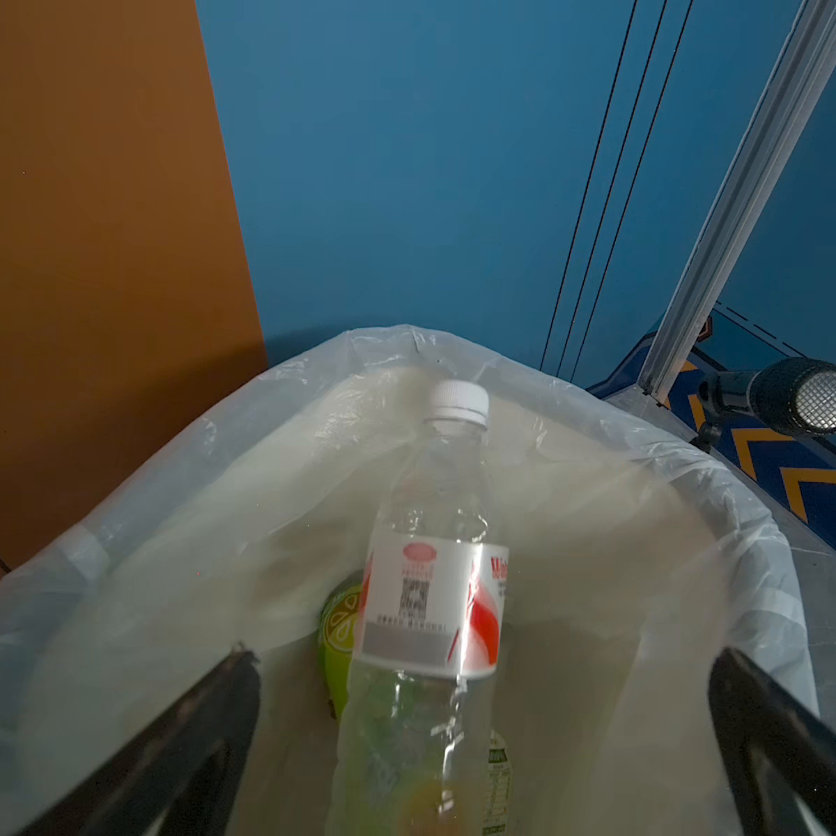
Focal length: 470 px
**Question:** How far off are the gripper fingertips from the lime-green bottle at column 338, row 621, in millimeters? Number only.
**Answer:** 259

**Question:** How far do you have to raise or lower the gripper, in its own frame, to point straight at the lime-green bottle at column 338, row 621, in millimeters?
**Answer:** 175 down

